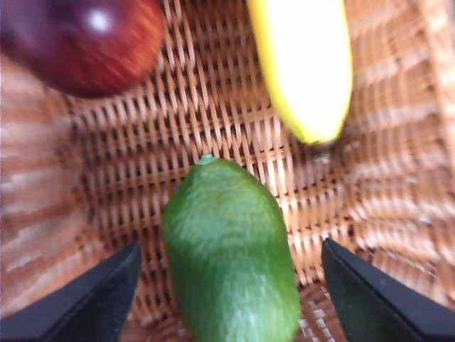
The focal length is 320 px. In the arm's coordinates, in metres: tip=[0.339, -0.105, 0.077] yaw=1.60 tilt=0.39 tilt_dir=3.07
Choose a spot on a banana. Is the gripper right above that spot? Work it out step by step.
Banana: pixel (302, 64)
Going straight down, the gripper lands at: (235, 249)
Error right in the image ~ 0.029 m
Error up in the image ~ 0.075 m
Image right, in the arm's axes = (cos(yaw), sin(yaw)) = (cos(1.60), sin(1.60)) = (-0.029, 1.000)
Image up, in the arm's axes = (-sin(yaw), cos(yaw)) = (-1.000, -0.029)
Move = error right * image right + error up * image up = 0.029 * (-0.029, 1.000) + 0.075 * (-1.000, -0.029) = (-0.076, 0.027) m
New position = tip + move = (0.339, -0.105) + (-0.076, 0.027) = (0.263, -0.078) m
Length of the move = sqrt((-0.076)**2 + 0.027**2) = 0.081 m
Lined up (within 0.02 m)? 0.081 >= 0.02, so no
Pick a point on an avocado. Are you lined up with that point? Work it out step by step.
Avocado: pixel (231, 257)
Going straight down, the gripper lands at: (235, 249)
Error right in the image ~ -0.002 m
Error up in the image ~ -0.002 m
Image right, in the arm's axes = (cos(yaw), sin(yaw)) = (cos(1.60), sin(1.60)) = (-0.029, 1.000)
Image up, in the arm's axes = (-sin(yaw), cos(yaw)) = (-1.000, -0.029)
Move = error right * image right + error up * image up = -0.002 * (-0.029, 1.000) + (-0.002) * (-1.000, -0.029) = (0.002, -0.002) m
New position = tip + move = (0.339, -0.105) + (0.002, -0.002) = (0.341, -0.107) m
Length of the move = sqrt(0.002**2 + (-0.002)**2) = 0.003 m
Lined up (within 0.02 m)? 0.003 < 0.02, so yes
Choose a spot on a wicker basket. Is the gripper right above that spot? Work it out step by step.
Wicker basket: pixel (214, 107)
Going straight down, the gripper lands at: (235, 249)
Error right in the image ~ -0.009 m
Error up in the image ~ 0.065 m
Image right, in the arm's axes = (cos(yaw), sin(yaw)) = (cos(1.60), sin(1.60)) = (-0.029, 1.000)
Image up, in the arm's axes = (-sin(yaw), cos(yaw)) = (-1.000, -0.029)
Move = error right * image right + error up * image up = -0.009 * (-0.029, 1.000) + 0.065 * (-1.000, -0.029) = (-0.065, -0.011) m
New position = tip + move = (0.339, -0.105) + (-0.065, -0.011) = (0.274, -0.116) m
Length of the move = sqrt((-0.065)**2 + (-0.011)**2) = 0.066 m
Lined up (within 0.02 m)? 0.066 >= 0.02, so no
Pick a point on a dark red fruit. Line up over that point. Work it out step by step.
Dark red fruit: pixel (79, 43)
Going straight down, the gripper lands at: (235, 249)
Error right in the image ~ -0.054 m
Error up in the image ~ 0.075 m
Image right, in the arm's axes = (cos(yaw), sin(yaw)) = (cos(1.60), sin(1.60)) = (-0.029, 1.000)
Image up, in the arm's axes = (-sin(yaw), cos(yaw)) = (-1.000, -0.029)
Move = error right * image right + error up * image up = -0.054 * (-0.029, 1.000) + 0.075 * (-1.000, -0.029) = (-0.073, -0.056) m
New position = tip + move = (0.339, -0.105) + (-0.073, -0.056) = (0.266, -0.161) m
Length of the move = sqrt((-0.073)**2 + (-0.056)**2) = 0.092 m
Lined up before moving (within 0.02 m)? 0.092 >= 0.02, so no
